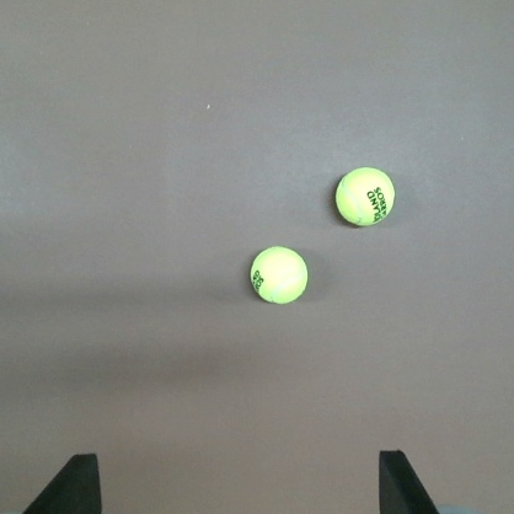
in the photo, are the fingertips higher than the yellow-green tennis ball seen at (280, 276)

no

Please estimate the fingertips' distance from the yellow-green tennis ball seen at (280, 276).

39.4cm

